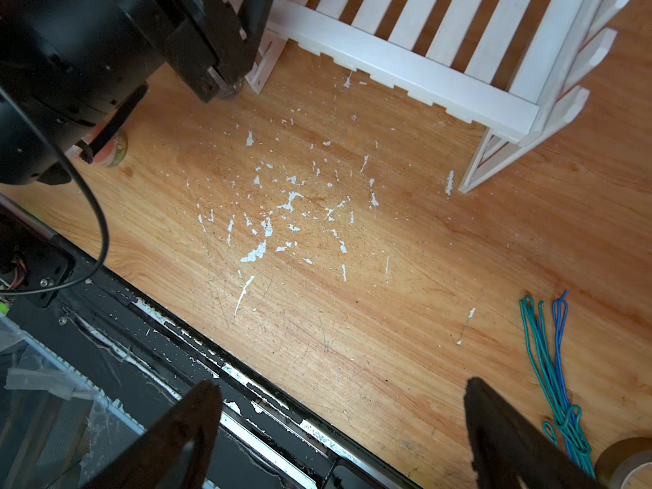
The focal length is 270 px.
Do you think point [523, 371] or point [172, 367] is closer to the camera? That would be point [523, 371].
What is the depth value of point [469, 449]? That's 29.0 cm.
Point [469, 449] is how far from point [417, 188]? About 27.2 cm apart.
Can you measure point [40, 309] to point [172, 367]? Close to 20.5 cm.
Less than 60 cm between the lens and point [40, 309]? Yes.
Give the depth of point [57, 469] relative to the camera. Roughly 36.6 cm.
Quick one: depth of point [417, 188]? About 31.9 cm.
